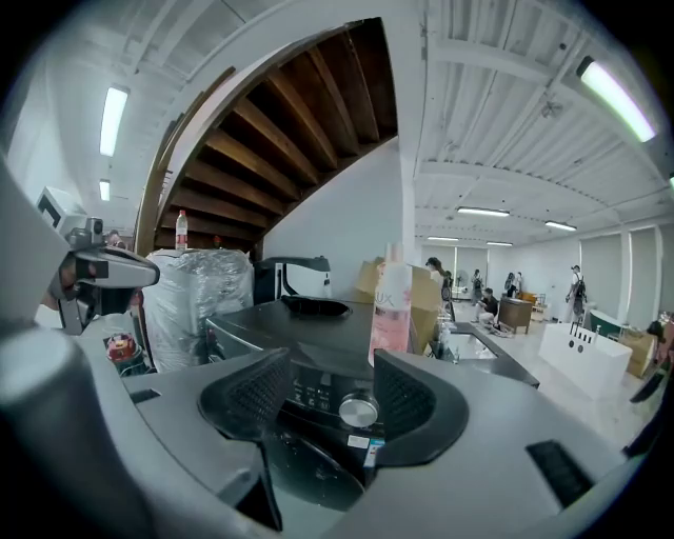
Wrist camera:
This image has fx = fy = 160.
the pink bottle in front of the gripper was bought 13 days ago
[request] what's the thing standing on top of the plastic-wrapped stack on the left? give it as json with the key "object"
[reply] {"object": "clear bottle with a red cap and red label"}
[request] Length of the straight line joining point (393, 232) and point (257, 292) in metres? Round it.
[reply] 1.5
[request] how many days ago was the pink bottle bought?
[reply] 13 days ago
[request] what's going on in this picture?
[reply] it's a fisheye view past a gripper's black jaws in a bright white workshop-like room, with a pink bottle just ahead, a wooden staircase overhead and some people in the background.
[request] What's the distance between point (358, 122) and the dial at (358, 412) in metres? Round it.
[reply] 1.9
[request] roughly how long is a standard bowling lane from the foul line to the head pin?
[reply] it's about 60 feet, or a little over 18 metres.
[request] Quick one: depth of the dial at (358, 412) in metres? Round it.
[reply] 0.2
